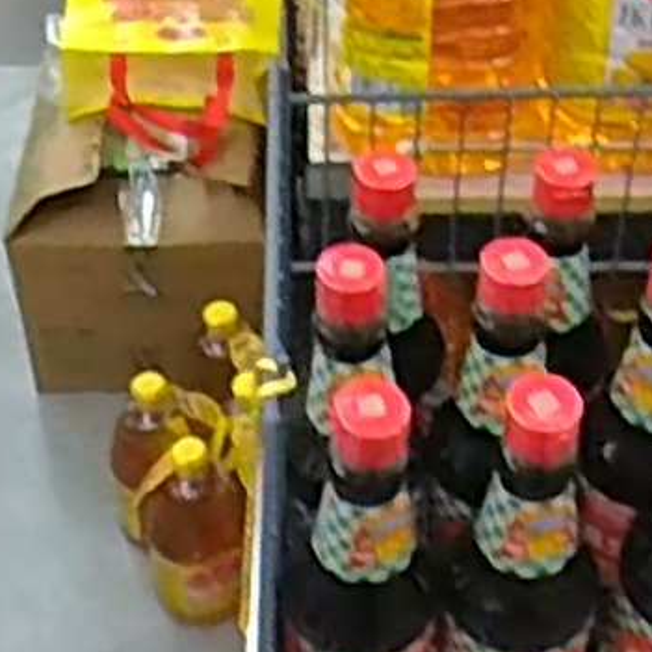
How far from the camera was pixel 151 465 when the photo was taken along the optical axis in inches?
63.48

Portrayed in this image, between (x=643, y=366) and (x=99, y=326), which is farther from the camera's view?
(x=99, y=326)

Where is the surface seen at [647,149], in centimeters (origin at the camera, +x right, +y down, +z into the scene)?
(21.5, -11.8, 89.5)

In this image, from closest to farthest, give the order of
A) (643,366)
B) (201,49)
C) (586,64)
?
1. (643,366)
2. (586,64)
3. (201,49)

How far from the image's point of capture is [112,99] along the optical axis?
175.6 centimetres

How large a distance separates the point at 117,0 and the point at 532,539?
51.71 inches

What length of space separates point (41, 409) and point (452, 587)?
1.253 meters

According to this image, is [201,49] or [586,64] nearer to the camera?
[586,64]

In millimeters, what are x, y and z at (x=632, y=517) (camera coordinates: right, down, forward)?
(183, 114, 809)

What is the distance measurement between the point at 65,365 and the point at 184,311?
214mm

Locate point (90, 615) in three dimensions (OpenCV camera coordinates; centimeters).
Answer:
(-28.2, 34.6, 164.9)

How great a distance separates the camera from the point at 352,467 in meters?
0.655

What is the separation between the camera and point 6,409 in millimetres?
1920

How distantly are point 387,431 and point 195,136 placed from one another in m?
1.125

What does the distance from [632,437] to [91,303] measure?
3.756ft

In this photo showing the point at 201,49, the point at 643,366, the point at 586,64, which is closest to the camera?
the point at 643,366

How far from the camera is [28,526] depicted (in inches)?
70.31

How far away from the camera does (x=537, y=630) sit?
29.40 inches

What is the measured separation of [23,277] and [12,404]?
0.737 feet

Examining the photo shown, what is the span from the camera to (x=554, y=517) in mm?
683

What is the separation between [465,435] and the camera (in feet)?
2.631

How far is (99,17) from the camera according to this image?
1.814 metres
